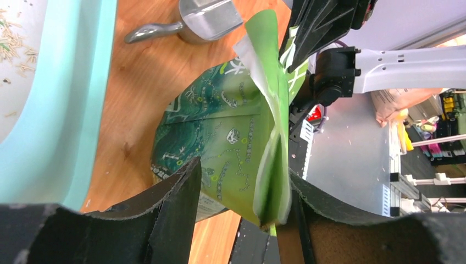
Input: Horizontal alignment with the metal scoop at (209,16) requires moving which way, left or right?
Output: left
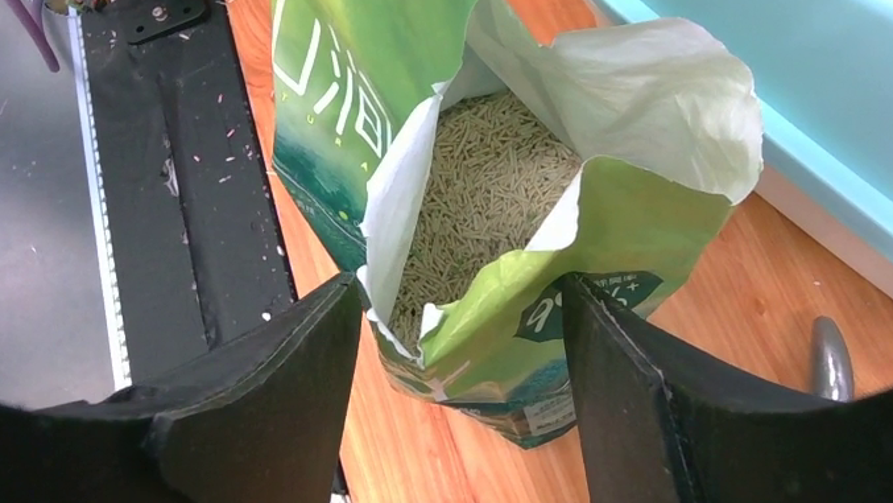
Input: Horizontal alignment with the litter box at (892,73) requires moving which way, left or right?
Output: right
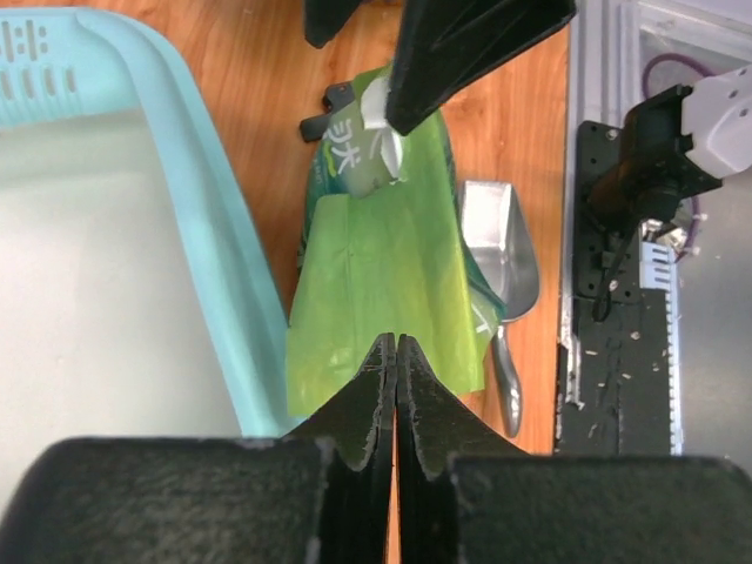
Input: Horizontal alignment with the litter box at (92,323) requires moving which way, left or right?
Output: left
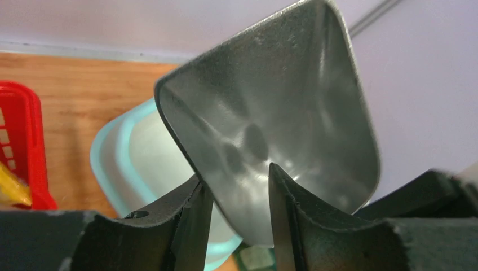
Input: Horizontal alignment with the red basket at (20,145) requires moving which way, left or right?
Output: left
